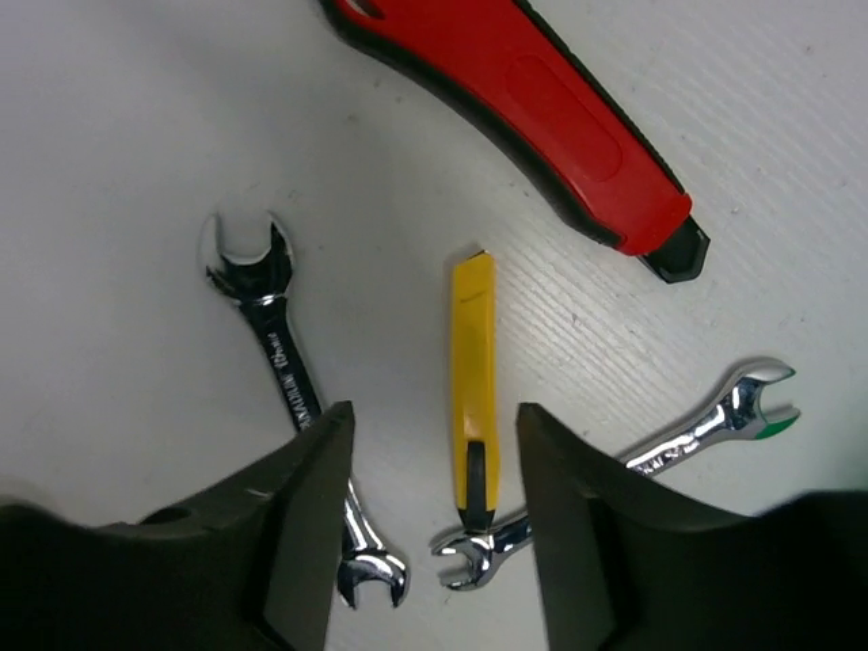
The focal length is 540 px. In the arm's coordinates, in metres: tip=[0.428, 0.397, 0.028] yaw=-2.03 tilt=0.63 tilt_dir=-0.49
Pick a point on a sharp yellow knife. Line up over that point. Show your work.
Sharp yellow knife: pixel (475, 444)
Spot straight below the gripper: (431, 373)
Error right in the picture ≈ 0.015 m
Error up in the picture ≈ -0.024 m
Picture right, in the arm's axes = (cos(yaw), sin(yaw)) = (cos(-2.03), sin(-2.03)) = (-0.443, -0.896)
Picture up, in the arm's axes = (-sin(yaw), cos(yaw)) = (0.896, -0.443)
Move = error right × picture right + error up × picture up = 0.015 × (-0.443, -0.896) + (-0.024) × (0.896, -0.443) = (-0.028, -0.003) m
Target = tip + move = (0.428, 0.397) + (-0.028, -0.003) = (0.400, 0.394) m
Length of the move = √((-0.028)² + (-0.003)²) = 0.028 m
Lined up to begin with (within 0.02 m)? 0.028 ≥ 0.02, so no
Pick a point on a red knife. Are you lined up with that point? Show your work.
Red knife: pixel (490, 54)
Spot straight below the gripper: (431, 373)
Error right in the picture ≈ 0.016 m
Error up in the picture ≈ 0.096 m
Picture right, in the arm's axes = (cos(yaw), sin(yaw)) = (cos(-2.03), sin(-2.03)) = (-0.443, -0.896)
Picture up, in the arm's axes = (-sin(yaw), cos(yaw)) = (0.896, -0.443)
Move = error right × picture right + error up × picture up = 0.016 × (-0.443, -0.896) + 0.096 × (0.896, -0.443) = (0.079, -0.057) m
Target = tip + move = (0.428, 0.397) + (0.079, -0.057) = (0.507, 0.340) m
Length of the move = √(0.079² + (-0.057)²) = 0.097 m
Lined up (within 0.02 m)? 0.097 ≥ 0.02, so no
